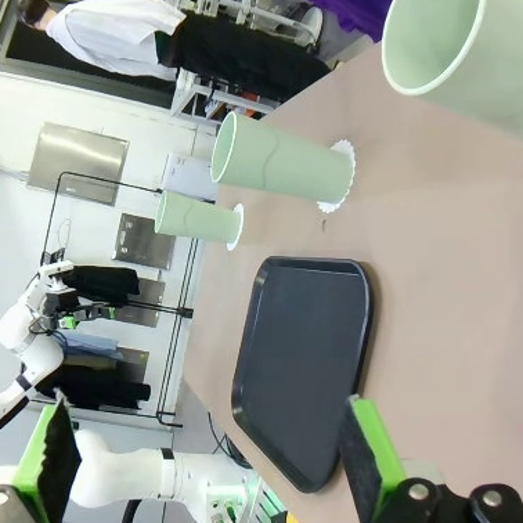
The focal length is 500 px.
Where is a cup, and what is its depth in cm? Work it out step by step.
Pixel: (258, 155)
Edges: (214, 145), (353, 173)
Size in the image = sqrt((353 - 214)**2 + (173 - 145)**2) = 142 px
True size ~ 17.6 cm
Depth = focal length * true size / size in the image = 500 * 17.6 / 142 = 62.0 cm
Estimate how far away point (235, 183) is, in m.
0.60
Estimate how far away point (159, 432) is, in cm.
431.1
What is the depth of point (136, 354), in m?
4.34
